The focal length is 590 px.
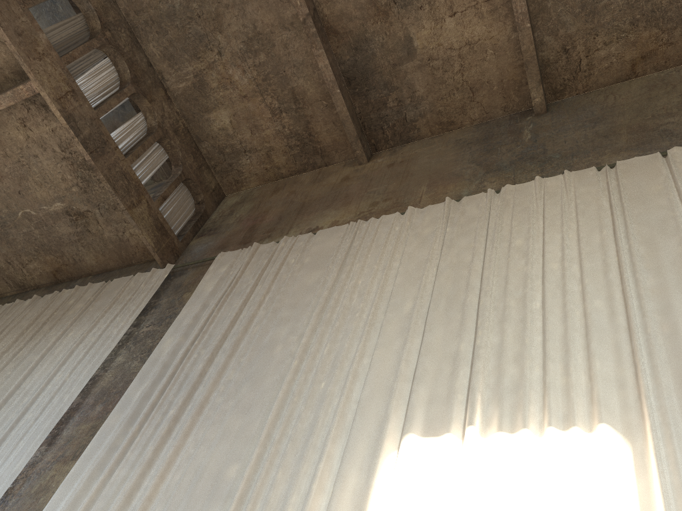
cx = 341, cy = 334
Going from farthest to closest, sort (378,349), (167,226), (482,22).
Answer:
1. (167,226)
2. (482,22)
3. (378,349)

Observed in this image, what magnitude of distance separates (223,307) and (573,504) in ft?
18.7

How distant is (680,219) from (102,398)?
24.4 feet

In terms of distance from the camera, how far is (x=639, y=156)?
722cm

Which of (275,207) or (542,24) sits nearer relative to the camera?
(542,24)

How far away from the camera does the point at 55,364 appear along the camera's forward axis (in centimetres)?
914

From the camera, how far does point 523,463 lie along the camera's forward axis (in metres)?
4.54

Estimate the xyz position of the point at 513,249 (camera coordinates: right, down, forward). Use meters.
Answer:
(1.99, -0.99, 6.76)

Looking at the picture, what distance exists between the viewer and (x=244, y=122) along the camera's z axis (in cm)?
1140

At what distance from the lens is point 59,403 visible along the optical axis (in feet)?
27.0

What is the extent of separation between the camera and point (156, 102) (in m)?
11.0

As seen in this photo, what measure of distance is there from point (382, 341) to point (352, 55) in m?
6.11

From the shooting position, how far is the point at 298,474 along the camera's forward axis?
5371 mm

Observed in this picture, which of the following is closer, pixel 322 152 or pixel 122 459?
pixel 122 459

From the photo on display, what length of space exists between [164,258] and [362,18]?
17.5 feet

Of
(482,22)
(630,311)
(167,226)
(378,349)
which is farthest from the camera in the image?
(167,226)

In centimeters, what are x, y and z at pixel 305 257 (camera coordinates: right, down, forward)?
(-53, -114, 864)

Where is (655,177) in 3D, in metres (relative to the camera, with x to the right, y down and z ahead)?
(3.64, -1.81, 6.76)

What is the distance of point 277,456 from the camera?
5.72 m

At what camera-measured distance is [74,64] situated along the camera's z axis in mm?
9836

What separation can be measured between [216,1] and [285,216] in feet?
12.4

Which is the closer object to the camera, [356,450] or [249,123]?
[356,450]

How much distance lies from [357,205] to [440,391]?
5.03 meters
